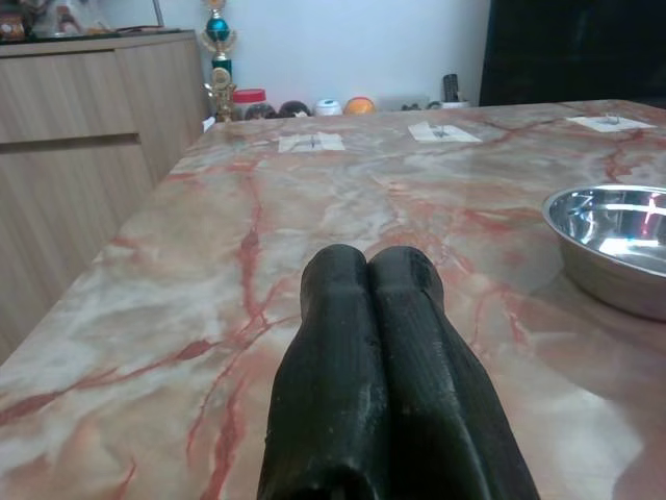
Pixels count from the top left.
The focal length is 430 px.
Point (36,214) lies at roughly 0.915 metres from the camera.
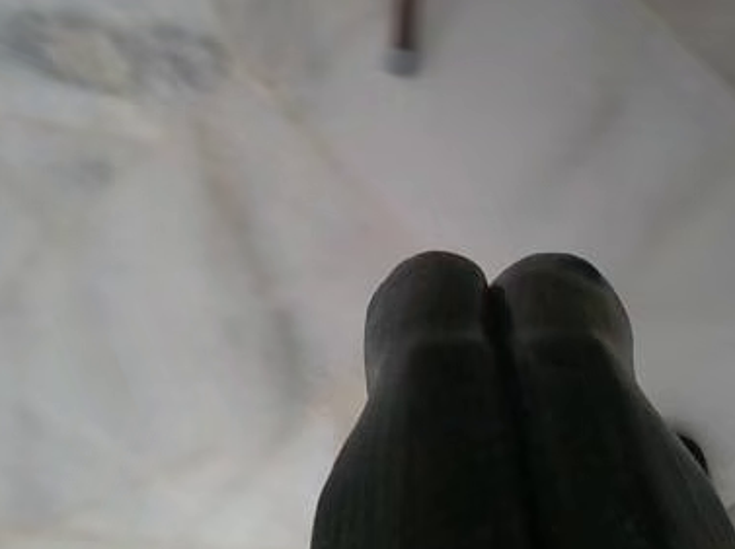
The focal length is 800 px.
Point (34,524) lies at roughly 0.767 metres from the camera.
